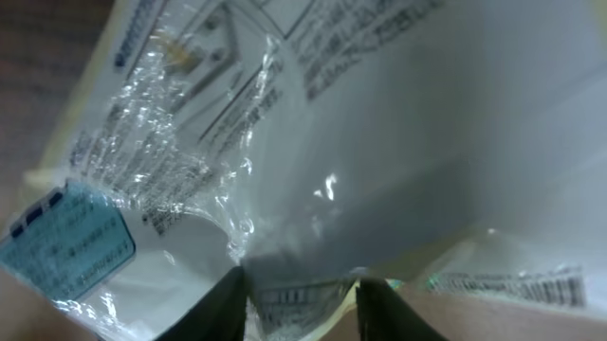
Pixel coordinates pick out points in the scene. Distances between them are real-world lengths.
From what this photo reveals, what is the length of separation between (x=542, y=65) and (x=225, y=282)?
90 mm

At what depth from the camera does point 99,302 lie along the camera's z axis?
107mm

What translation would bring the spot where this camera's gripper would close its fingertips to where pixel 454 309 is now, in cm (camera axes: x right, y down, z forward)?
(6.3, 2.2, 2.9)

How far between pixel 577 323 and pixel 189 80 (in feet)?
0.52

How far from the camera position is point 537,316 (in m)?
0.12

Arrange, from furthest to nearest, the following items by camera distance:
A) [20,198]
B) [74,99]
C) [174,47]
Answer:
[20,198], [74,99], [174,47]

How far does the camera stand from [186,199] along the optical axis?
9.6cm

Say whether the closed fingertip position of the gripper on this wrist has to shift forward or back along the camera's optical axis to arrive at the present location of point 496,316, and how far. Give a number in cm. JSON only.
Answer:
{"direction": "forward", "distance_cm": 2.6}

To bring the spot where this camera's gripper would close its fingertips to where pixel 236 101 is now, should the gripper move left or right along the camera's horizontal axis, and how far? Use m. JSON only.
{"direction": "left", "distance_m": 0.018}

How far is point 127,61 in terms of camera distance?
0.09 m

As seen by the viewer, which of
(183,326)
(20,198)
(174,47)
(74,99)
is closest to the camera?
(183,326)

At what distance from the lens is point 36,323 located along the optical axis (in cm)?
24.3

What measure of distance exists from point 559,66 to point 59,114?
153 millimetres

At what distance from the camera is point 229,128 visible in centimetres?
8.9

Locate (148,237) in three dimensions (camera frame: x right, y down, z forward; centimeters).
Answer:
(-5.0, 2.2, 10.0)

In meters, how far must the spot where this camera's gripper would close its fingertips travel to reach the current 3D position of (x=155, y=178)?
0.06

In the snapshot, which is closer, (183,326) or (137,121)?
(183,326)

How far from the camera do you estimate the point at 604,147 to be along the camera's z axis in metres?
0.07

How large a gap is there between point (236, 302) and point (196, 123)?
0.168 feet

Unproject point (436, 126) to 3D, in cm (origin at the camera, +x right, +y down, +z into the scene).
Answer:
(3.5, -1.1, 7.8)

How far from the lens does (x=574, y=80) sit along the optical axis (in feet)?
0.22

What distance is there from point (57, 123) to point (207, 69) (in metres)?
0.07

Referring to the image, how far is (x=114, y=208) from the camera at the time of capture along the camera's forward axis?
0.326 ft

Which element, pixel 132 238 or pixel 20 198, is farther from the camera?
pixel 20 198

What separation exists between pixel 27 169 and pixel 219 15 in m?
0.12

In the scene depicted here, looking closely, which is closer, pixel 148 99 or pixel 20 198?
pixel 148 99

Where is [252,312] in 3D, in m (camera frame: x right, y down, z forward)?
(-0.015, 0.044, 0.094)
